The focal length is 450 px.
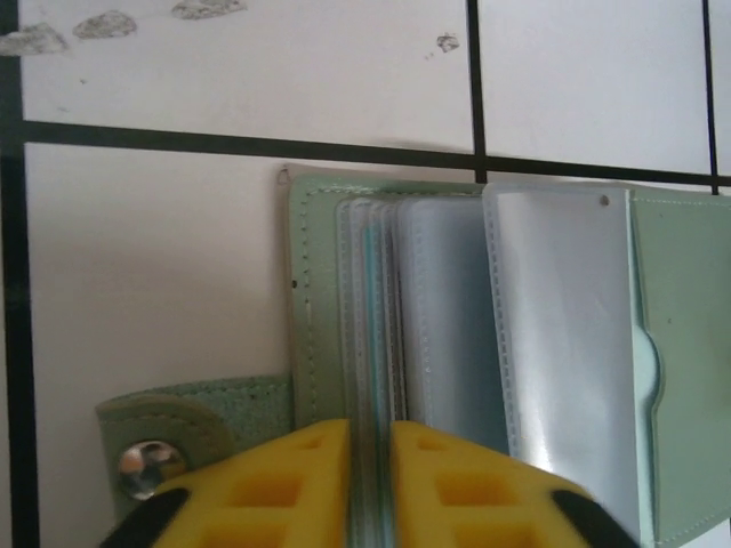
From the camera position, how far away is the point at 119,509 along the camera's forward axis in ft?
0.272

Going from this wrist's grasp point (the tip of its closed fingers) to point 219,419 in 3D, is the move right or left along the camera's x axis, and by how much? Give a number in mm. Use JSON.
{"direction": "left", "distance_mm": 30}

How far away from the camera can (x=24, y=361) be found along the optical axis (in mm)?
78

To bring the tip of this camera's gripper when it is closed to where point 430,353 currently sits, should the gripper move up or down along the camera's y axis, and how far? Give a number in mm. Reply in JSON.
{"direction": "up", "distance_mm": 17}

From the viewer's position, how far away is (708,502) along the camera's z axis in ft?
0.471

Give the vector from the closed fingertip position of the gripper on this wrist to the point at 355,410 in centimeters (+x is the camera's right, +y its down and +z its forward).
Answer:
(-0.3, -0.5, 0.4)

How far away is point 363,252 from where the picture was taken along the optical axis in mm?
100

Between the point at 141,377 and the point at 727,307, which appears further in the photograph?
the point at 727,307

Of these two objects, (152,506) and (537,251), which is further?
(537,251)

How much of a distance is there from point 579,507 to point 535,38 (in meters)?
0.119

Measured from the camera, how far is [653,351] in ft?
0.435

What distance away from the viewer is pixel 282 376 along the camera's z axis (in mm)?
94

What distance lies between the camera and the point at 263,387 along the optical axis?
0.092 metres

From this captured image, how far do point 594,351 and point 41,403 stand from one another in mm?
113

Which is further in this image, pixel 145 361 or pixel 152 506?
pixel 145 361

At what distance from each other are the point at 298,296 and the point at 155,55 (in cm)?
5.5

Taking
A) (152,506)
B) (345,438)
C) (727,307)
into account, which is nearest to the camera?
(152,506)

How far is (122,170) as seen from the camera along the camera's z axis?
0.085m

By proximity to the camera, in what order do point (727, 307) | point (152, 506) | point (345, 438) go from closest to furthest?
point (152, 506)
point (345, 438)
point (727, 307)

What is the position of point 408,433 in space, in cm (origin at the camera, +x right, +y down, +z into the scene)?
(0.8, 2.9, 8.3)

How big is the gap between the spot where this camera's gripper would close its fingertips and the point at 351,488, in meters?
0.013

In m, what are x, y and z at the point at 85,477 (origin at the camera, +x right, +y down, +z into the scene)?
(-0.051, 0.037, 0.081)

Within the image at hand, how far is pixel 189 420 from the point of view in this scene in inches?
3.39

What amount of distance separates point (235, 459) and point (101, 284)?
0.133 feet

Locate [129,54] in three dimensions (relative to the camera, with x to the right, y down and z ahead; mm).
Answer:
(-45, -43, 85)

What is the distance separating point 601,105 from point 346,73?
8.2 centimetres

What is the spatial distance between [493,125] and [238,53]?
6.6cm
